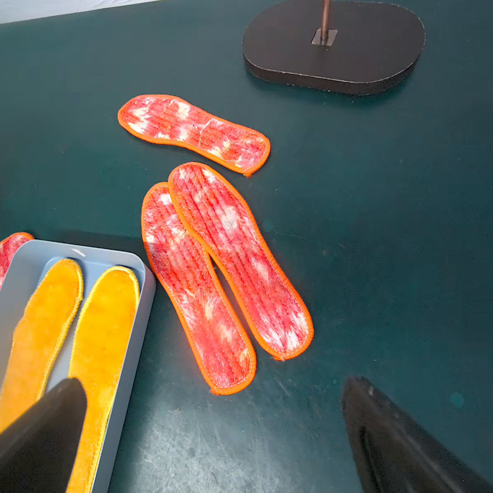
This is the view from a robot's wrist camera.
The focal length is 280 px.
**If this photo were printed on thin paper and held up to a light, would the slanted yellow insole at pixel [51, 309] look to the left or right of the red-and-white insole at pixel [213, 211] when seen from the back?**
right

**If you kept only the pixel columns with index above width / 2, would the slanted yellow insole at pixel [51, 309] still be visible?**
no

